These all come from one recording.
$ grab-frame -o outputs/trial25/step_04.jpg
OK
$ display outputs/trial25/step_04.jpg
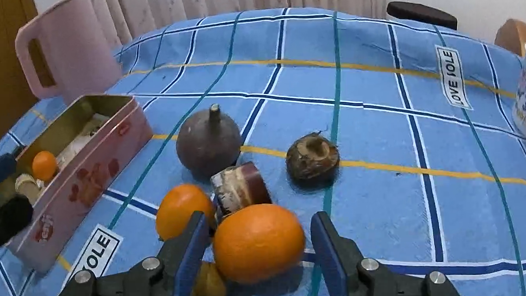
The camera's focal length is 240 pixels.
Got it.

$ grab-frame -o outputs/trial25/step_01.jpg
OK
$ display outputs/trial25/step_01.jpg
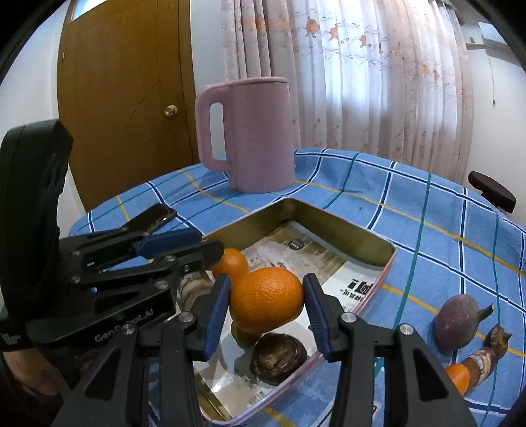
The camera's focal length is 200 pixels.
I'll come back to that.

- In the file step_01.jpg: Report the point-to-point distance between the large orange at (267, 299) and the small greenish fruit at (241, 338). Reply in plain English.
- It comes to 6.5 centimetres.
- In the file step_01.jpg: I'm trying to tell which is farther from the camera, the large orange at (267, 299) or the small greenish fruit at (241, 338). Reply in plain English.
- The small greenish fruit is more distant.
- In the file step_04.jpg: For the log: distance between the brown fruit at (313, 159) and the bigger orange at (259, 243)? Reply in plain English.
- That's roughly 7.7 centimetres.
